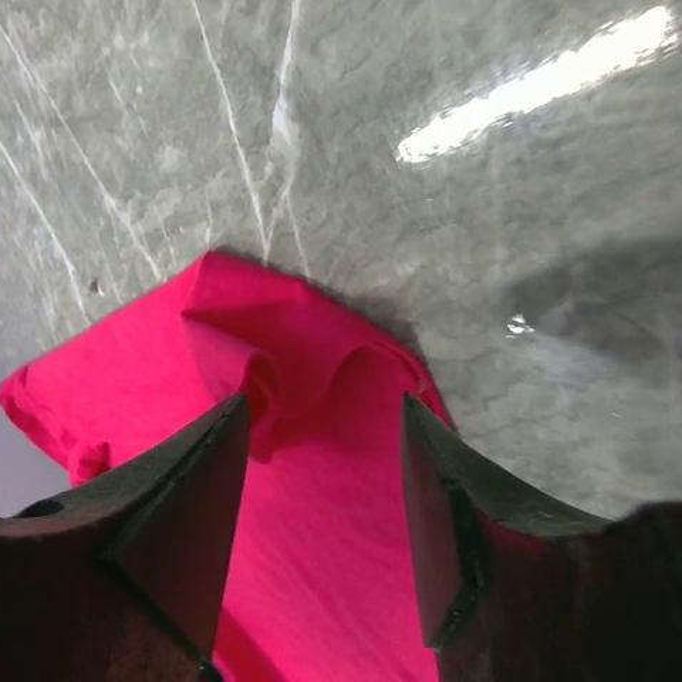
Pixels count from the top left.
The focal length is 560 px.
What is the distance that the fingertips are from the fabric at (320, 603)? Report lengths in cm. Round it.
24 centimeters in a straight line.
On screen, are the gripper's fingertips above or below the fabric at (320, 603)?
The gripper's fingertips appear above the fabric at (320, 603) in the camera image.
